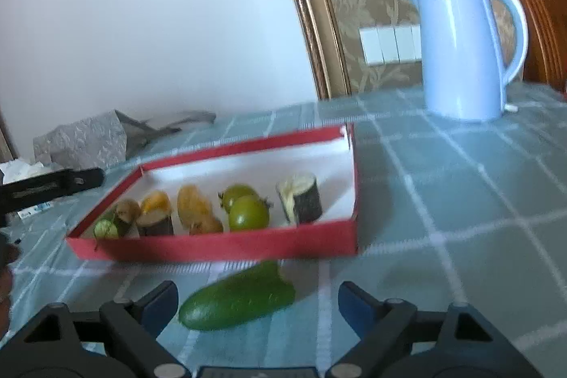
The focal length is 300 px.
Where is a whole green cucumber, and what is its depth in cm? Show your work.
Pixel: (252, 294)
Endpoints: (225, 277), (244, 322)
Span in the image = sqrt((244 - 225)^2 + (322 - 277)^2) = 49 px
Physical span ≈ 3.2 cm
Distance = focal length * physical span / span in the image = 300 * 3.2 / 49 = 19.6 cm
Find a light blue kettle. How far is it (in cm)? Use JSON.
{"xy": [465, 75], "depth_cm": 34.4}
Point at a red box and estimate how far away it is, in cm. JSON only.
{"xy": [259, 162], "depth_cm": 39.5}
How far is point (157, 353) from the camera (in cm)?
6.3
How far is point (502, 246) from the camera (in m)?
0.172
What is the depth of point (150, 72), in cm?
79.4
